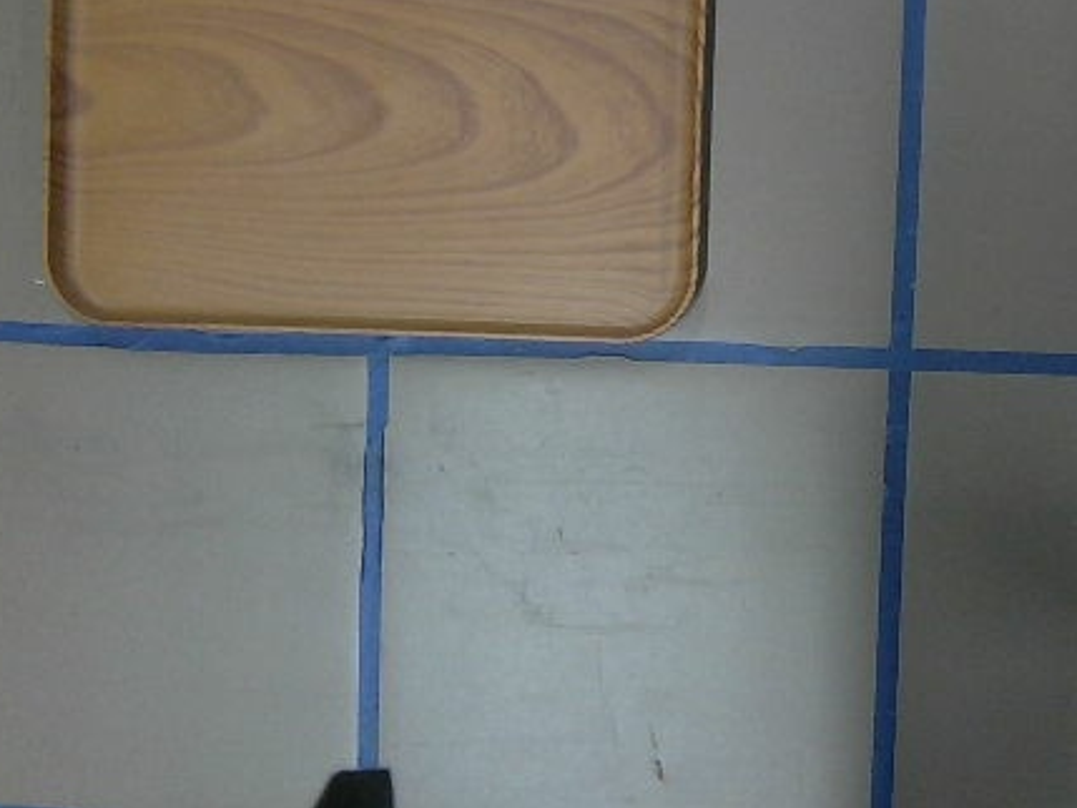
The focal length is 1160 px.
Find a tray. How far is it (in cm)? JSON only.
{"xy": [375, 89], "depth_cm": 53.8}
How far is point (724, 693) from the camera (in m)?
0.54
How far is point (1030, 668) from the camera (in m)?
0.52
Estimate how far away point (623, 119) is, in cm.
52.8
